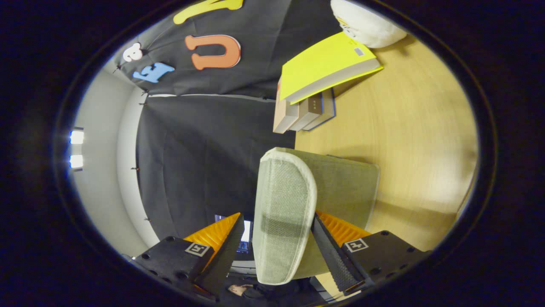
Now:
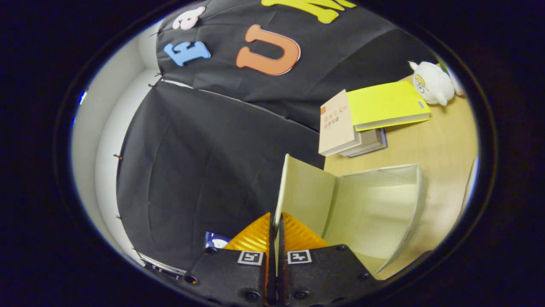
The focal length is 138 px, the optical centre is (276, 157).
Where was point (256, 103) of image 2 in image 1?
[232, 93]
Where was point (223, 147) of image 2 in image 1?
[214, 138]
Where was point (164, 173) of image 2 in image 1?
[174, 170]
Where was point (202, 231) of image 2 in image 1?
[213, 215]
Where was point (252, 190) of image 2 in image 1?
[249, 172]
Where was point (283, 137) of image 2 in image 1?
[264, 117]
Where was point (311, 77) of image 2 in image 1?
[260, 58]
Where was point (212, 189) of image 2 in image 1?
[214, 176]
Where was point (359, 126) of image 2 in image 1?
[293, 99]
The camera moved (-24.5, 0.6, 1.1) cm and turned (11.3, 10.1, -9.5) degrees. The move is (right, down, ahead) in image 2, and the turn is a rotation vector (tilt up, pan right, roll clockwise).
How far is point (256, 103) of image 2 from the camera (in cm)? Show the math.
In image 1: (232, 93)
Lens distortion: too large to triangulate
Depth ≈ 80.7 cm
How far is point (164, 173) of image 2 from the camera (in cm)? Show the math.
In image 1: (174, 170)
Lens distortion: too large to triangulate
Depth ≈ 69.5 cm
